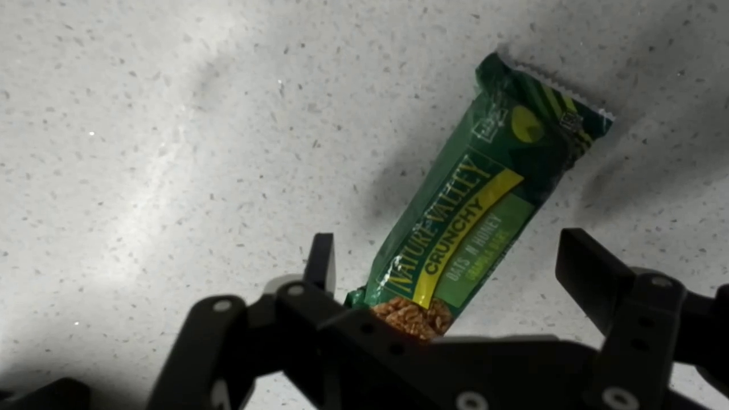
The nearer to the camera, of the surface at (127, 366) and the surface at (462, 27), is the surface at (462, 27).
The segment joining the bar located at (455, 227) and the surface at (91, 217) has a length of 6 inches.
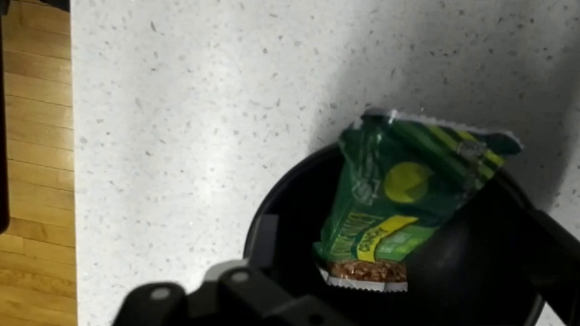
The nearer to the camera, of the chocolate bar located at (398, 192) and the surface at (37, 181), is the chocolate bar located at (398, 192).
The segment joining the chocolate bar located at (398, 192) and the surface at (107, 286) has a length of 8 inches.
